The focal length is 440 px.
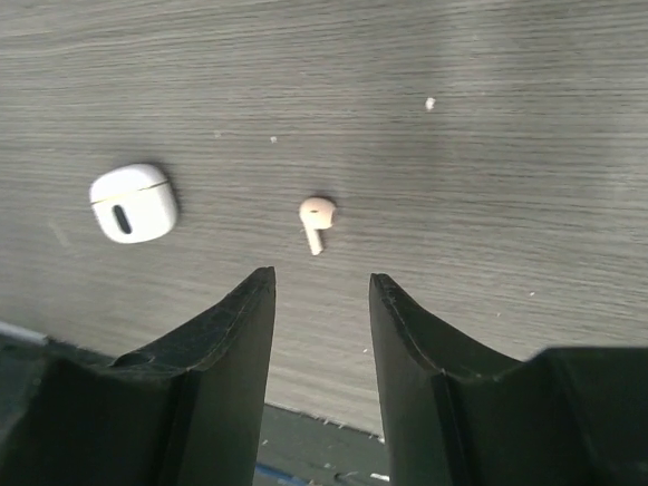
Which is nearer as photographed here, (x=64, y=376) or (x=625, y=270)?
(x=64, y=376)

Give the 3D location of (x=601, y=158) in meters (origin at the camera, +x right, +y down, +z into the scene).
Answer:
(0.108, -0.033, 0.166)

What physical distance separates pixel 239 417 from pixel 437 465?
4.6 cm

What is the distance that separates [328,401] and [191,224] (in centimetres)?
13.6

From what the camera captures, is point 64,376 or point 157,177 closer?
point 64,376

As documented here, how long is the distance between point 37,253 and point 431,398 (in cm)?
36.2

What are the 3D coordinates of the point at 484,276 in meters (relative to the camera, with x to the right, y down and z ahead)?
(0.074, 0.016, 0.201)

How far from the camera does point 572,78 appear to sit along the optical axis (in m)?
0.161

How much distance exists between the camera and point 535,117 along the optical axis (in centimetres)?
17.0

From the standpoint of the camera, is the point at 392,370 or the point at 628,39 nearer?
the point at 392,370

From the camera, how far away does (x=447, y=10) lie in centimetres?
17.0

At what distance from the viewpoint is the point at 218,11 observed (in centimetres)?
21.0

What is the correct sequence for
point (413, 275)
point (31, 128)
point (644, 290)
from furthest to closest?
point (31, 128), point (413, 275), point (644, 290)

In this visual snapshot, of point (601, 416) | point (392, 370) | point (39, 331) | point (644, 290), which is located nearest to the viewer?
point (601, 416)

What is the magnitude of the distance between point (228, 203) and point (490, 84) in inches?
5.80

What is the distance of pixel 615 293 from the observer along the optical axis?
0.594 ft

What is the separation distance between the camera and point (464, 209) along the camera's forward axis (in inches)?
7.65

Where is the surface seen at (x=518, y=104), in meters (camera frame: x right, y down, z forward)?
(0.078, -0.056, 0.171)

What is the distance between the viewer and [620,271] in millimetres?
177

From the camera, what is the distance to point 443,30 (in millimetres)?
173

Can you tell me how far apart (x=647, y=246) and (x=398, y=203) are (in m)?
0.102

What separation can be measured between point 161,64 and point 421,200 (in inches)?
6.17

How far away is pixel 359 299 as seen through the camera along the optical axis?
0.764ft
